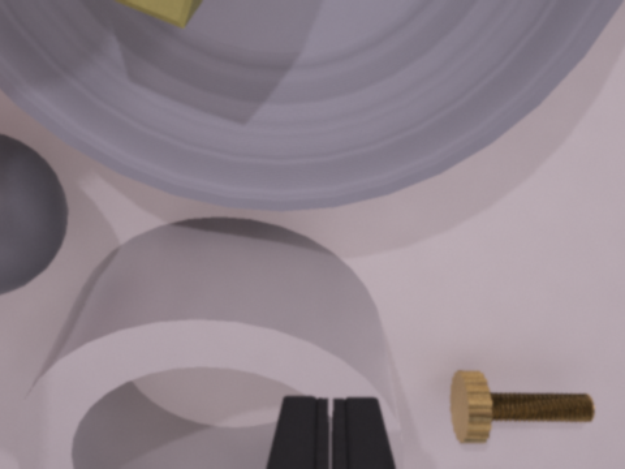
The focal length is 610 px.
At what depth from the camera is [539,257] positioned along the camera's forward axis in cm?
19.2

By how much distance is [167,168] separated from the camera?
0.149 m

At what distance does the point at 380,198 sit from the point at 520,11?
64mm

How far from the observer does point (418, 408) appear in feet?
0.741

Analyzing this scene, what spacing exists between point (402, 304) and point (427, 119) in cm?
7.3

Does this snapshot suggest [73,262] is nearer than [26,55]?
No

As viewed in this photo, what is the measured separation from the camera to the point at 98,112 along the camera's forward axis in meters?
0.144

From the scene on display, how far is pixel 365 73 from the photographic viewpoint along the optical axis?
0.499ft

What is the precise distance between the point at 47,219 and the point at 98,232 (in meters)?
0.035

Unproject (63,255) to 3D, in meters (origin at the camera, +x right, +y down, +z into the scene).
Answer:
(-0.077, 0.007, 0.188)

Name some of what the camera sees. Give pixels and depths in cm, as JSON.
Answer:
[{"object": "bolt", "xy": [514, 407], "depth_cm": 20.6}]

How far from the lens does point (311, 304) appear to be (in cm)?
15.9

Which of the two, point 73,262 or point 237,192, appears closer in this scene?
point 237,192

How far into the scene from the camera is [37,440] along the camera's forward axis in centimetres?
16.1

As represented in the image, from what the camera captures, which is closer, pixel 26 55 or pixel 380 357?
pixel 26 55

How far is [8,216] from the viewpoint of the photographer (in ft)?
0.462

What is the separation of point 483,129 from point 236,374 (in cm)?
12.2

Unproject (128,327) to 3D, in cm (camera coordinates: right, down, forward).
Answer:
(-4.3, 2.2, 14.2)
